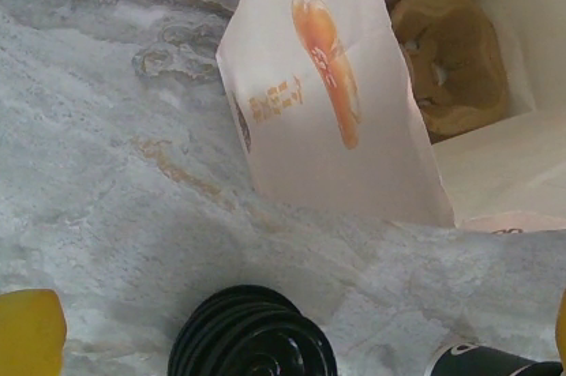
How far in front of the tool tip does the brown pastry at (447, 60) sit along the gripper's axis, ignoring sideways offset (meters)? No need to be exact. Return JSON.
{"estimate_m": 0.32}
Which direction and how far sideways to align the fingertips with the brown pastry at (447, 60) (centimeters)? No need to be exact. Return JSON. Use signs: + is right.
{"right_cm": 11}
